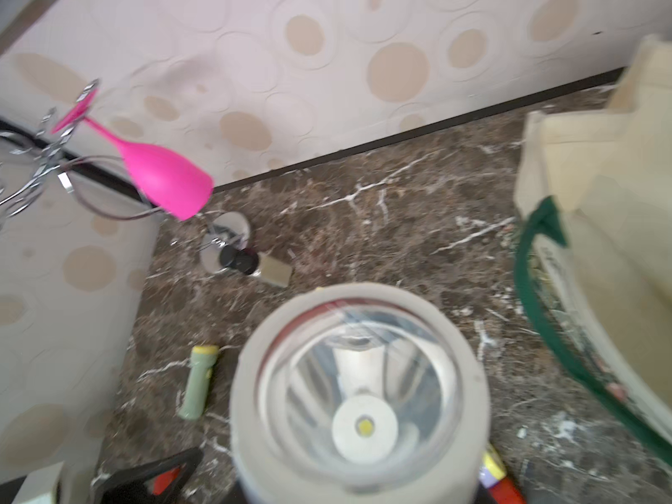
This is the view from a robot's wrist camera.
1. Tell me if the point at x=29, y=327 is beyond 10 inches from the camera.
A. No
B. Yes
B.
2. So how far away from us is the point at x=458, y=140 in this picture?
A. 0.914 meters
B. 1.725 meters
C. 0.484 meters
C.
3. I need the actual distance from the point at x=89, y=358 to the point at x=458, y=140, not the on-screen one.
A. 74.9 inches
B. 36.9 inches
B.
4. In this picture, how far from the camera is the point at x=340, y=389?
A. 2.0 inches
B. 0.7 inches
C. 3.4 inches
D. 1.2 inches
C.
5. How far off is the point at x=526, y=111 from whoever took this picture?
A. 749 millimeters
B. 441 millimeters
B.
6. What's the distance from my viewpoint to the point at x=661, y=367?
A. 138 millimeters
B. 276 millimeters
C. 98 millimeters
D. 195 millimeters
B.
